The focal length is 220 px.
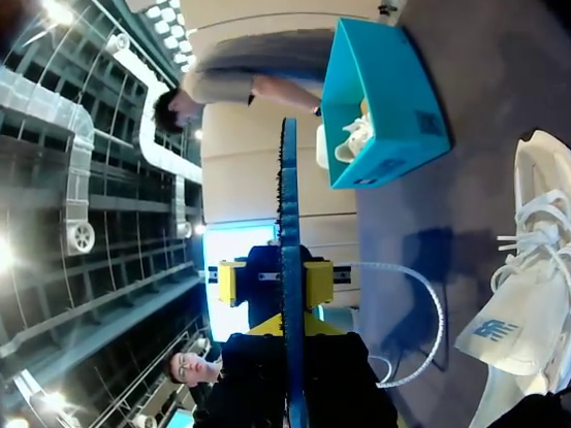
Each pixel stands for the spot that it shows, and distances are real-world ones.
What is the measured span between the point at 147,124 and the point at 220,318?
4.23 m

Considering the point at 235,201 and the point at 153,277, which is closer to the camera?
the point at 235,201

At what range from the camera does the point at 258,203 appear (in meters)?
1.95

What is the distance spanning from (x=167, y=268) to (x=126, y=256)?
1.61 meters

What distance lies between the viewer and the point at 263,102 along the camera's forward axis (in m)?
1.96

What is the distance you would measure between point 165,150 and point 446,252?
549.0cm

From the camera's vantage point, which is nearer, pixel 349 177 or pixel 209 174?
pixel 349 177

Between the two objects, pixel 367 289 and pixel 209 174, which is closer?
pixel 367 289

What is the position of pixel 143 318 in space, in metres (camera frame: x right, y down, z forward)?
(-3.272, 2.250, 3.724)

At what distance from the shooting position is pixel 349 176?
0.47 meters

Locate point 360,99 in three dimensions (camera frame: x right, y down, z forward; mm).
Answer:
(234, -373, 600)

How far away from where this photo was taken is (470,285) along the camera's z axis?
22.3 cm

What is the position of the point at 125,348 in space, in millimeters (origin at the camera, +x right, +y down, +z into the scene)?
(-3668, 2862, 3169)

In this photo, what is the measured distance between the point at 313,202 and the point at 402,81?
1.68 meters

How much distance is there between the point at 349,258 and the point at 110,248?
4.80 m

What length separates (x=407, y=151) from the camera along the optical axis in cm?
29.6

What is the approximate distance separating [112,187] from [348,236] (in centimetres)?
472.6

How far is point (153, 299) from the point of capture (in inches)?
175.76

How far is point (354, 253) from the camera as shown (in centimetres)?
189.6

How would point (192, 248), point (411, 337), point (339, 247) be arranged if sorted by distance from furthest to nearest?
point (192, 248) > point (339, 247) > point (411, 337)

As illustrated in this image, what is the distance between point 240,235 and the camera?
181.2cm

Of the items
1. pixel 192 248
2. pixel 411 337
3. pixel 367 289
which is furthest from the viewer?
pixel 192 248

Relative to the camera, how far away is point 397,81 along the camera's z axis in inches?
10.55
